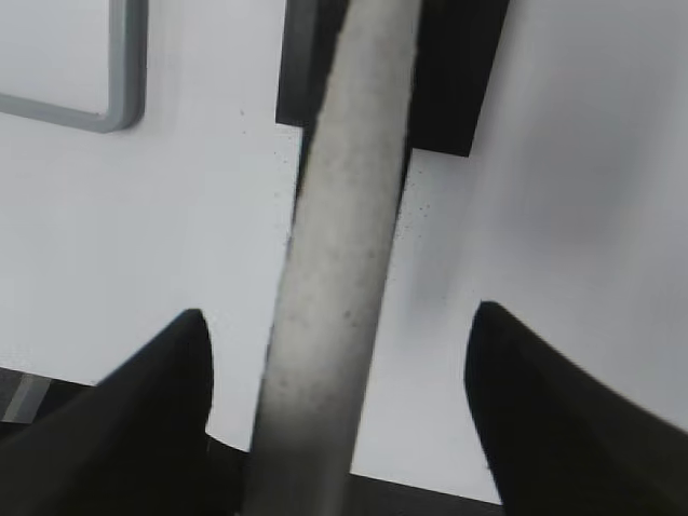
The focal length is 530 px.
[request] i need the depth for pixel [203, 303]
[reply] 10.2 in.
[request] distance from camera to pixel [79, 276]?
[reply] 10.2 in.
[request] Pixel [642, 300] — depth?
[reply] 9.1 in.
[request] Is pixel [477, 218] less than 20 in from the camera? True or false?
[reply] True.
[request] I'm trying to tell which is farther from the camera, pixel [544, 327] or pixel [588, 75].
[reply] Pixel [544, 327].
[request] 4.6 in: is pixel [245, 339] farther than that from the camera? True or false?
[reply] True.
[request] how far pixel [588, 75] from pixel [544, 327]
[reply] 4.4 in.
